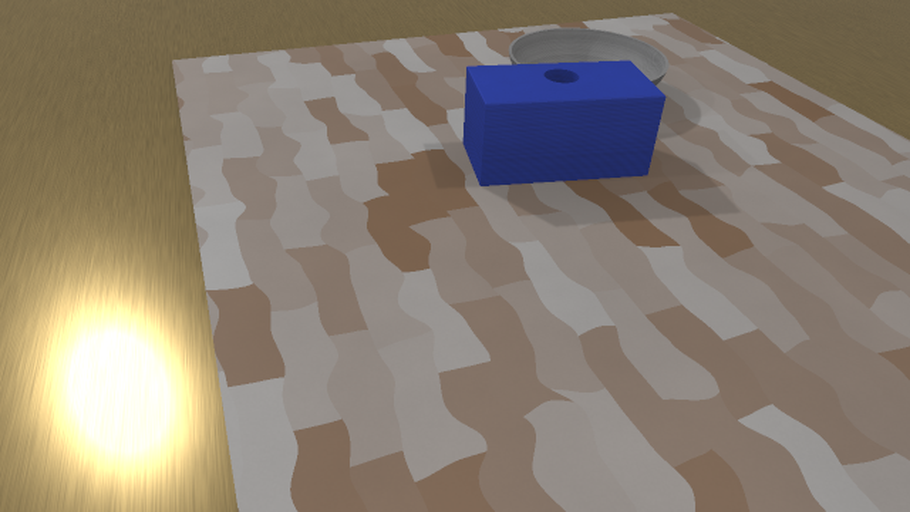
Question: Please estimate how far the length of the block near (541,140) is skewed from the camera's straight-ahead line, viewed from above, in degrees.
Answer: 78

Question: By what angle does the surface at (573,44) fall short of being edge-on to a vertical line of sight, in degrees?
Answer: 30

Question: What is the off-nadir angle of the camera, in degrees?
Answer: 53

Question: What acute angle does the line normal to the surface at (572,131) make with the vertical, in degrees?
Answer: 90

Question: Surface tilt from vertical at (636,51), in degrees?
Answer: 25

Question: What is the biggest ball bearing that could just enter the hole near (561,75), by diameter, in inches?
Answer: 0.6

